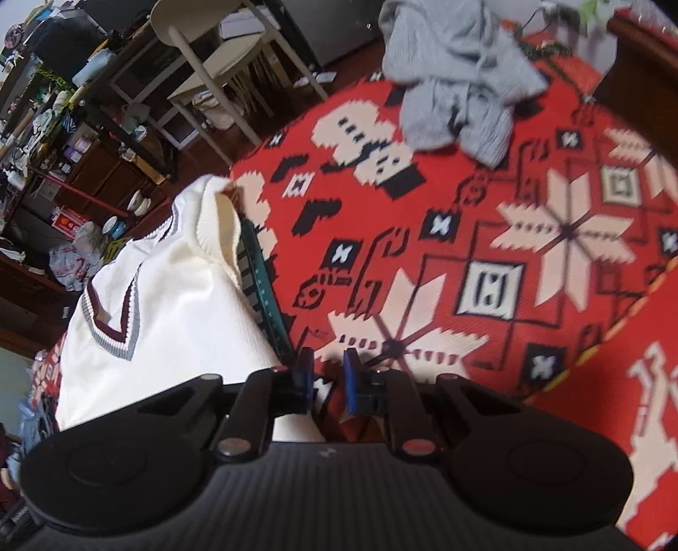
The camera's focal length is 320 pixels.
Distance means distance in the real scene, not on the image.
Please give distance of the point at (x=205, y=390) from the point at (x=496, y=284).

15.2 cm

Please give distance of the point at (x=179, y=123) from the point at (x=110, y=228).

72.9 cm

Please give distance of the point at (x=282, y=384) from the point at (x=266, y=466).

4.3 cm

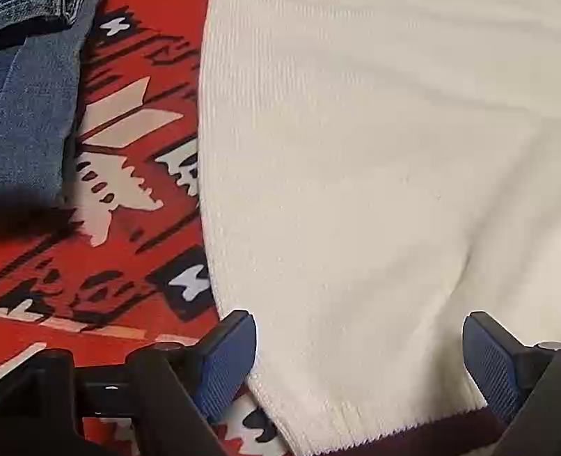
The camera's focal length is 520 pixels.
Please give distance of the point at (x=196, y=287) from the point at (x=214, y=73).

9.6 cm

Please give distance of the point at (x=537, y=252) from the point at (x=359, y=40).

13.3 cm

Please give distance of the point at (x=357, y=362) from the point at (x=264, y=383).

3.4 cm

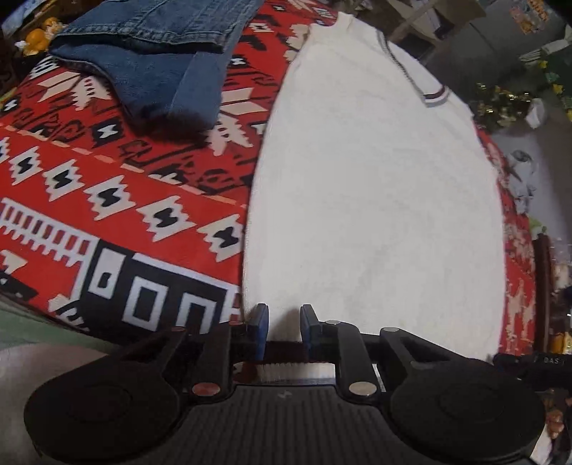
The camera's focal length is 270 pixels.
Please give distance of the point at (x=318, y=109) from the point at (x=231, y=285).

17.7 cm

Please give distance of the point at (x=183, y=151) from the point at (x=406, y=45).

188.3 cm

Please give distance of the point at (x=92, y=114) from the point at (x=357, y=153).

23.4 cm

